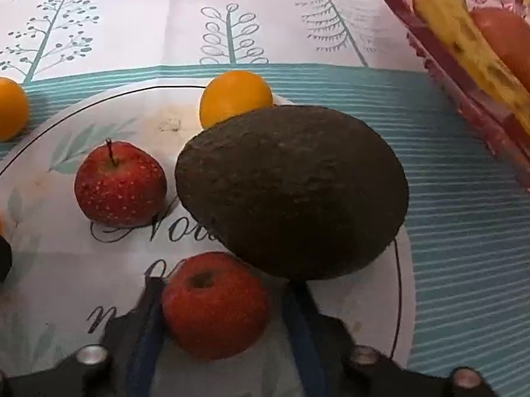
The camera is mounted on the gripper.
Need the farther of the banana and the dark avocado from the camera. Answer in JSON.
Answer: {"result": "banana"}
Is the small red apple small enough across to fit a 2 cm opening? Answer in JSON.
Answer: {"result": false}
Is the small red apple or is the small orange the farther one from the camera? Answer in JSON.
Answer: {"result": "small orange"}
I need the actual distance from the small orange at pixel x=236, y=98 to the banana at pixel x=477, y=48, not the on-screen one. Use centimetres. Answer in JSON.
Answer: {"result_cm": 11.0}
